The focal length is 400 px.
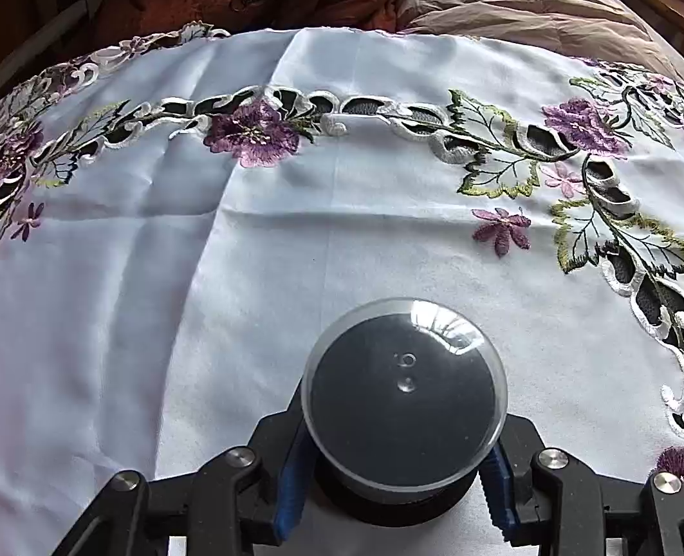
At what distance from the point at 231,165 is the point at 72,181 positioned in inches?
4.37

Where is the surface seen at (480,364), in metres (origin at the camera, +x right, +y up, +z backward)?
(0.029, -0.018, -0.077)

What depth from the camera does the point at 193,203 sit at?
0.184 meters

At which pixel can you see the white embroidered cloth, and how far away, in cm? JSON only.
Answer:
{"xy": [269, 248], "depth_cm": 16.9}

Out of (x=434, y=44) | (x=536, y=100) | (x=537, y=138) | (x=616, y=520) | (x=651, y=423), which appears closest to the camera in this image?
(x=616, y=520)

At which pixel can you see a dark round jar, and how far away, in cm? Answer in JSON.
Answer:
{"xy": [404, 408], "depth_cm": 7.3}

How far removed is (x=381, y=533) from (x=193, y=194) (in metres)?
0.171

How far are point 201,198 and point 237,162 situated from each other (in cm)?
2.8

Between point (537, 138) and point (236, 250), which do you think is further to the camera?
point (537, 138)

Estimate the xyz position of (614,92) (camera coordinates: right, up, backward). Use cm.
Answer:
(21.8, 15.5, -24.1)

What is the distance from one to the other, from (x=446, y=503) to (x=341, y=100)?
21.9 centimetres

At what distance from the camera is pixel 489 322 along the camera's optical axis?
0.483 ft

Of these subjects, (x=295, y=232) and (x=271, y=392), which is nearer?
(x=271, y=392)

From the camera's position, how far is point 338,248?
0.550 feet

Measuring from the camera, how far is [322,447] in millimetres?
72

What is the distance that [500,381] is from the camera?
0.248 ft

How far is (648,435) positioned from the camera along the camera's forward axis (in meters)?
0.113

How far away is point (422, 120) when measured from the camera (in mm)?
214

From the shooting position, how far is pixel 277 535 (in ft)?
0.216
